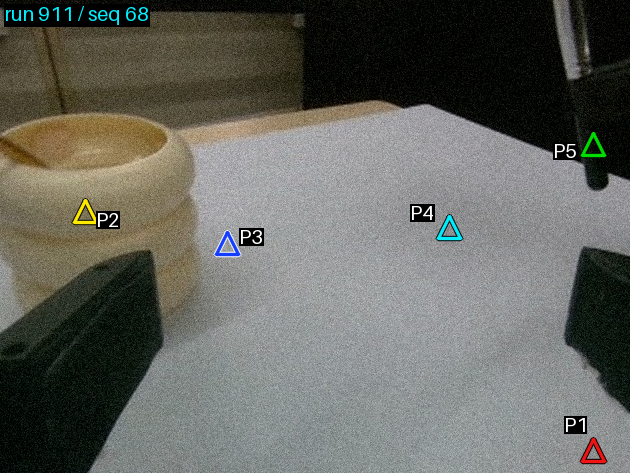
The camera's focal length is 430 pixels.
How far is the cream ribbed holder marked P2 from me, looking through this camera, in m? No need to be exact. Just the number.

0.19

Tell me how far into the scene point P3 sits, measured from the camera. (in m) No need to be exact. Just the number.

0.32

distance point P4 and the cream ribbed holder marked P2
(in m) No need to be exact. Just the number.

0.29

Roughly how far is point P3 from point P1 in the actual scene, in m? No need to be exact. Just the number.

0.26

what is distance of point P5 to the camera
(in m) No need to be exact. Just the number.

0.24

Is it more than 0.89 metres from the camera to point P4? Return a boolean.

False

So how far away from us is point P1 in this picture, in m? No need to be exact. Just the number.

0.21

